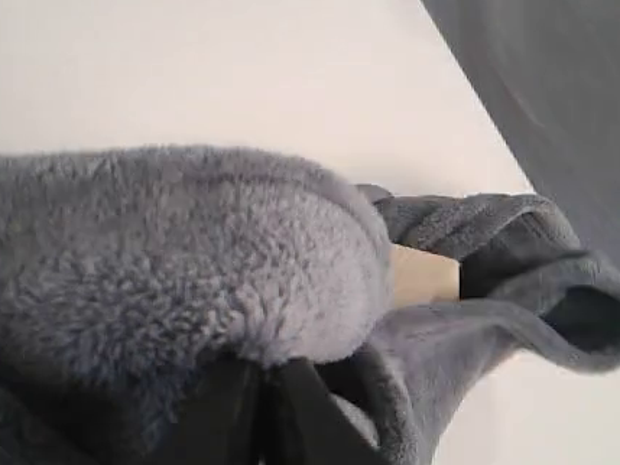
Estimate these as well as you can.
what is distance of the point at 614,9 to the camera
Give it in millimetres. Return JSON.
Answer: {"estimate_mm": 963}
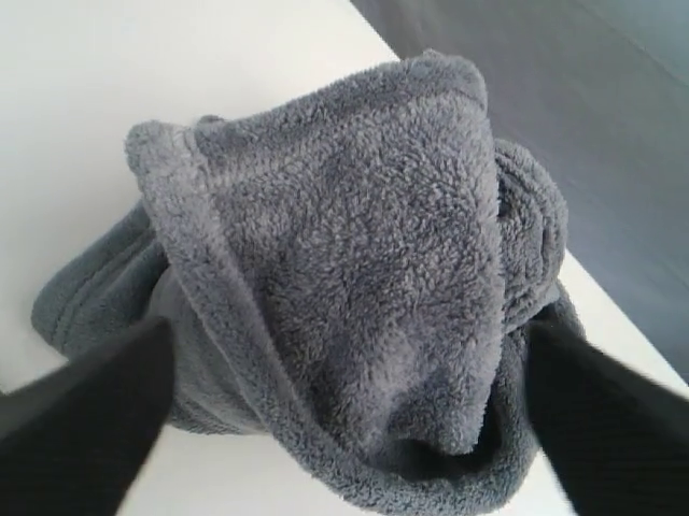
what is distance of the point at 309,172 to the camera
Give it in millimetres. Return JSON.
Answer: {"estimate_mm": 181}
